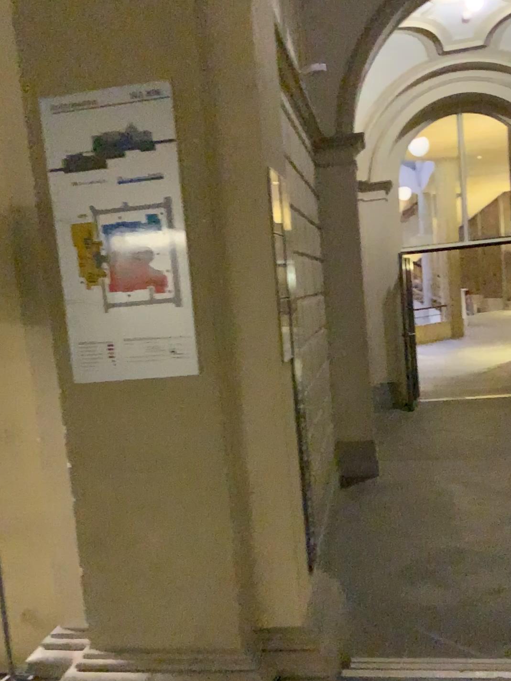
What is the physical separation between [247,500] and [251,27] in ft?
5.08

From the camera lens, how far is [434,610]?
4110 millimetres

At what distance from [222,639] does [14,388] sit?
3.95 ft

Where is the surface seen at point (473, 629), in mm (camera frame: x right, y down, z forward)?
(1105, 1463, 3845)

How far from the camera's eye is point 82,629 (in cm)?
266

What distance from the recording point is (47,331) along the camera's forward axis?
9.28 ft

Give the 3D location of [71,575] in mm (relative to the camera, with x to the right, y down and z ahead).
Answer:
(-674, 862, 2742)

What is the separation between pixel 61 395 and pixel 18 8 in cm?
125

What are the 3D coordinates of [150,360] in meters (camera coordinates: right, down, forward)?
(-0.34, 0.06, 2.43)

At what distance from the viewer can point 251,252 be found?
2521 millimetres

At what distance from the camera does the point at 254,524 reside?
8.27 ft

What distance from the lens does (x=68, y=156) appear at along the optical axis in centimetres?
241

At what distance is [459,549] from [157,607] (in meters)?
2.98

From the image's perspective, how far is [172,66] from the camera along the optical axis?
234 centimetres

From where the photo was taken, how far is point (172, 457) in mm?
2458

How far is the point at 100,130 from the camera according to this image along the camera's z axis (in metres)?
2.39

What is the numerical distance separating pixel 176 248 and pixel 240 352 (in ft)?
1.34

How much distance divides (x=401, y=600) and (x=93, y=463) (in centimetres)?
248
